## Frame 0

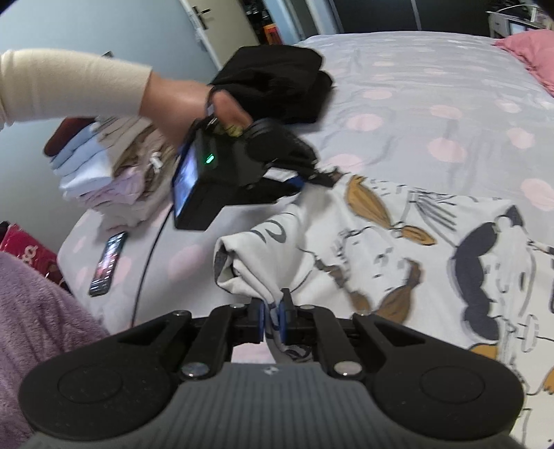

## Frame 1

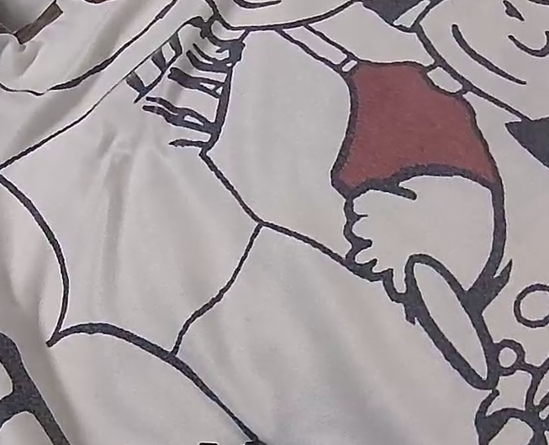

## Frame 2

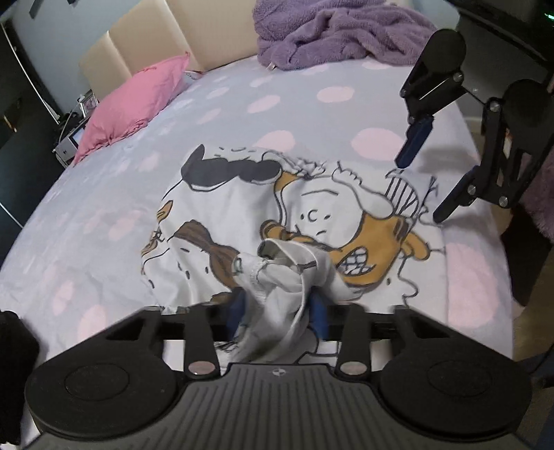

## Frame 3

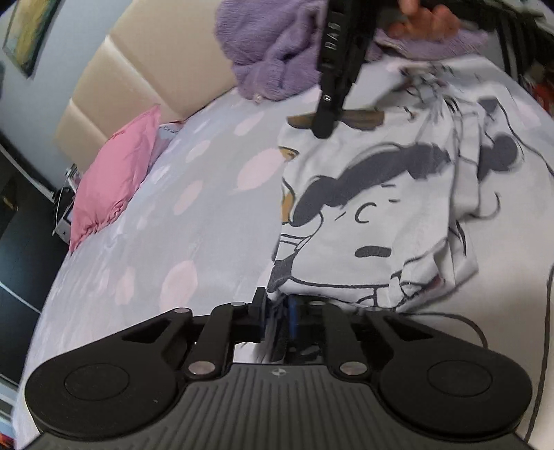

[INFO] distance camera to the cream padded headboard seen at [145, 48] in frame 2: 922 mm.
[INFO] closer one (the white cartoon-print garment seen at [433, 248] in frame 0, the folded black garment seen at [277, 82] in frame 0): The white cartoon-print garment.
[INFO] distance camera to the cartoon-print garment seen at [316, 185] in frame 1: 183 mm.
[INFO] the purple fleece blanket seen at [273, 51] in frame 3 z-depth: 426 mm.
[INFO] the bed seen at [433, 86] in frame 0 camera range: 483 mm.
